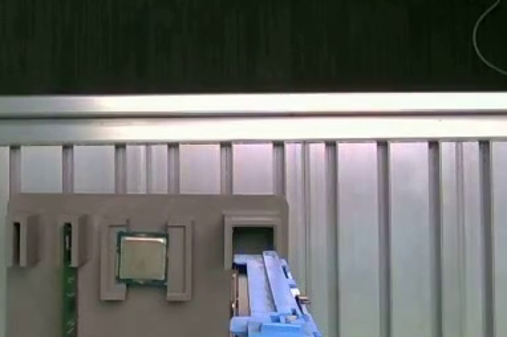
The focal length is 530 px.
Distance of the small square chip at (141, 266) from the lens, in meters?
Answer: It's about 0.371 m away.
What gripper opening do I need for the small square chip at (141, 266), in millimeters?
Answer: 34 mm
